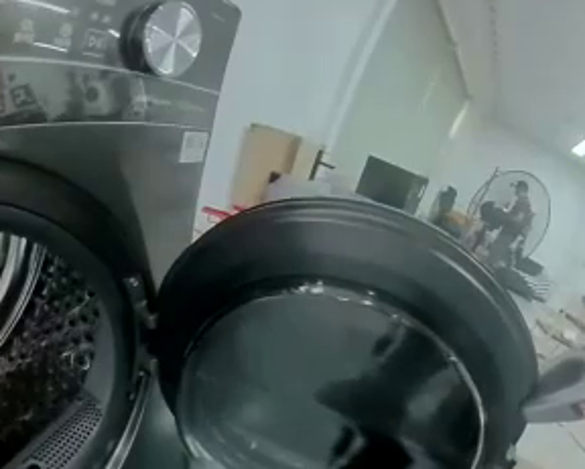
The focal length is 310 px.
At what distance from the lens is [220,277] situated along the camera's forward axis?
32.2 cm

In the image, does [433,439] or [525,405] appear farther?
[433,439]

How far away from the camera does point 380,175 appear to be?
235.6 cm

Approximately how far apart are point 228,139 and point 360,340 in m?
1.32

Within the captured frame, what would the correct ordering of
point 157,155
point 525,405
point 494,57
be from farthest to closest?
point 494,57 → point 157,155 → point 525,405

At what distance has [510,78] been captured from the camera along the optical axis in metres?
3.64

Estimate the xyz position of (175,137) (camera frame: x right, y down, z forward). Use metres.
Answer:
(-0.123, -0.103, 0.342)

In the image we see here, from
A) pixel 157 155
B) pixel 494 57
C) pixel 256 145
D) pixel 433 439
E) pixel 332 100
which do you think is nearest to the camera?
pixel 433 439

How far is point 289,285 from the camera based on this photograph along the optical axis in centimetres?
29.1

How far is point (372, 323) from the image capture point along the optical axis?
26.8 cm

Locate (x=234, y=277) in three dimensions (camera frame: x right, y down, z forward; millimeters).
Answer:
(-58, 41, 316)

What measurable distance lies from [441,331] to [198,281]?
0.26m

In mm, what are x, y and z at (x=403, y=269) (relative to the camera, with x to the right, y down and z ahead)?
(98, 28, 263)

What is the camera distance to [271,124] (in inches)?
63.28

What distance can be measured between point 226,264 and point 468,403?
0.944 ft

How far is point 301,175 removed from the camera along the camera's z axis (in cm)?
180.3

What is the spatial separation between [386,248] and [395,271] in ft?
0.07

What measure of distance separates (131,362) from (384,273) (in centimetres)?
35.4

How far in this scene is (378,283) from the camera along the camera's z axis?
0.882 feet

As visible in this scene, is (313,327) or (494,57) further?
(494,57)

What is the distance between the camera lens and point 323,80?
68.74 inches

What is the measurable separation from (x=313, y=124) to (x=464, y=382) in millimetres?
1801
